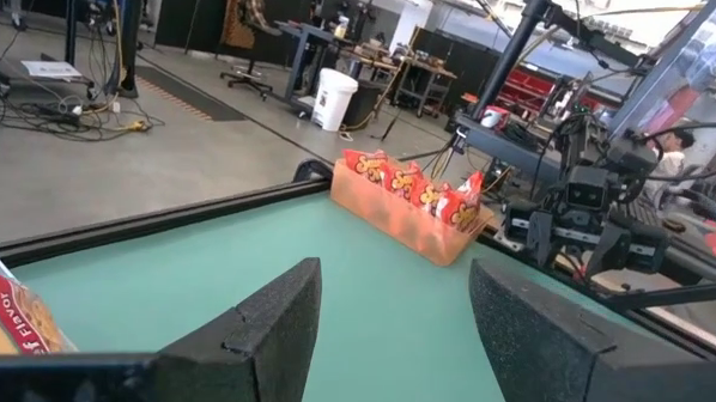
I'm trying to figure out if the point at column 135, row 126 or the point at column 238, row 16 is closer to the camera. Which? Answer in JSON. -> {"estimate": "point at column 135, row 126"}
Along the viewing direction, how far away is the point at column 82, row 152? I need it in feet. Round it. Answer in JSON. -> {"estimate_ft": 7}
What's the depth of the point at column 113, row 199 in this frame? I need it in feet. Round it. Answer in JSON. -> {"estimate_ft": 6}
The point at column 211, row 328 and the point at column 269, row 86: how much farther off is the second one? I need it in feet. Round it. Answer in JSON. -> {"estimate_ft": 15}
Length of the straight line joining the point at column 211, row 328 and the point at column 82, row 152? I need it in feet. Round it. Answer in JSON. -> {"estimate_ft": 9}
